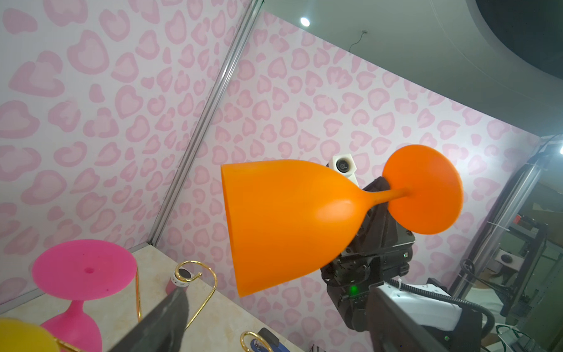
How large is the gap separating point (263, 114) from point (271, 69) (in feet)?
0.511

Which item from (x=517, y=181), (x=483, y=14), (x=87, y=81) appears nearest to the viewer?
(x=87, y=81)

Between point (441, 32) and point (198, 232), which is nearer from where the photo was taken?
point (198, 232)

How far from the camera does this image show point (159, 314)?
0.074 m

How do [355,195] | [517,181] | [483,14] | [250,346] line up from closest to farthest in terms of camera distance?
1. [355,195]
2. [250,346]
3. [517,181]
4. [483,14]

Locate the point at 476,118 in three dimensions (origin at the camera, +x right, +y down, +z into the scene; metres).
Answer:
(0.631, -0.174, 0.705)

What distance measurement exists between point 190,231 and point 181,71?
0.547 metres

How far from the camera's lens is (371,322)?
90 millimetres

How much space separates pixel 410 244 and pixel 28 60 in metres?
0.610

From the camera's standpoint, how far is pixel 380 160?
0.748 metres

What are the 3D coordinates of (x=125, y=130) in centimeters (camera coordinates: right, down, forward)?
(-39.8, -10.9, 52.6)

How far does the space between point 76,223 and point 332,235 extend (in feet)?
2.188

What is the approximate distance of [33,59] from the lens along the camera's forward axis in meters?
0.323

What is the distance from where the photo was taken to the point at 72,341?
19.2 centimetres

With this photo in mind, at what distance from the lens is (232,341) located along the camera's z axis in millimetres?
604

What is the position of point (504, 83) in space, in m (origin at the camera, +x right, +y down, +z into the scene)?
(2.086, -0.805, 2.051)

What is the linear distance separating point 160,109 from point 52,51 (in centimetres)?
26.0

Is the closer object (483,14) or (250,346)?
(250,346)

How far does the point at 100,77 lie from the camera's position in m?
0.424

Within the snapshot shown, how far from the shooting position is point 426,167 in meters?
0.177

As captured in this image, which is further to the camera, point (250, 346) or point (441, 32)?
point (441, 32)

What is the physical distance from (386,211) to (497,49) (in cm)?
248.2

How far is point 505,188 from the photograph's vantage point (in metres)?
0.683
